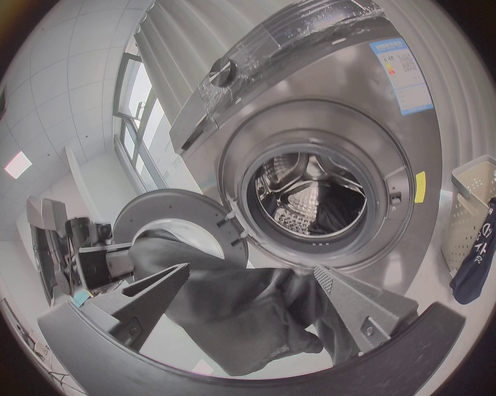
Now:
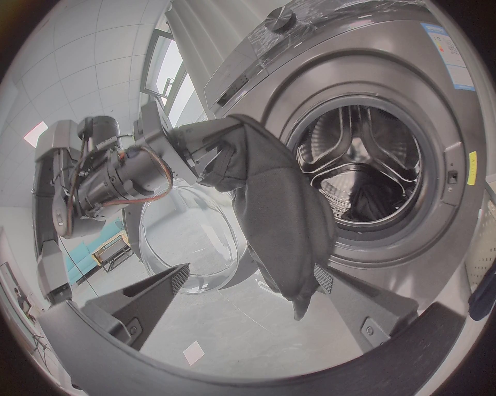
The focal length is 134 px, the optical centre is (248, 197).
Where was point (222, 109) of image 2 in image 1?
[186, 153]
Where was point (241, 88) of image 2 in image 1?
[199, 137]
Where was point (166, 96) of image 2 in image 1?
[139, 119]
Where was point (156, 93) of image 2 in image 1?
[129, 116]
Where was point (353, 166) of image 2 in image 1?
[314, 183]
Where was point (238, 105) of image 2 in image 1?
[199, 152]
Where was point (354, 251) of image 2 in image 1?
[315, 262]
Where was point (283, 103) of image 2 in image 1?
[234, 151]
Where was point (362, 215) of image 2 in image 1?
[324, 226]
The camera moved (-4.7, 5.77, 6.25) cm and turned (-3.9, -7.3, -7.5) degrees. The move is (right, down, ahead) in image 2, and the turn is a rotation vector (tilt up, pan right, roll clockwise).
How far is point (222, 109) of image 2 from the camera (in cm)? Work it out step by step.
Match in image 1: (186, 153)
Lens distortion: too large to triangulate
Depth ≈ 31.8 cm
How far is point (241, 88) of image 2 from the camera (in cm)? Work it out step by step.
Match in image 1: (199, 137)
Lens distortion: too large to triangulate
Depth ≈ 24.8 cm
